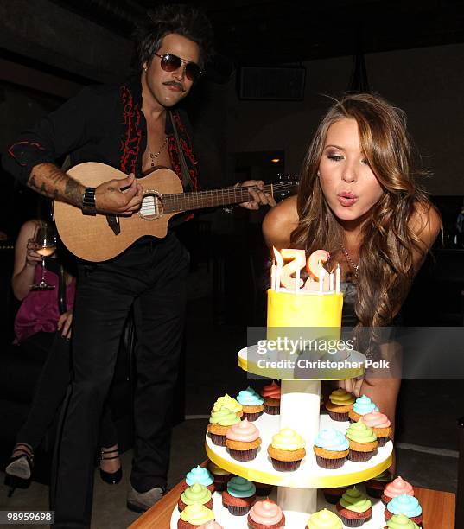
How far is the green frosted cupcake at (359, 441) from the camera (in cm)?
130.7
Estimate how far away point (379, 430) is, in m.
1.413
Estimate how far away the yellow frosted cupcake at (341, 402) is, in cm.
160.9
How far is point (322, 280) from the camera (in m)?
1.226
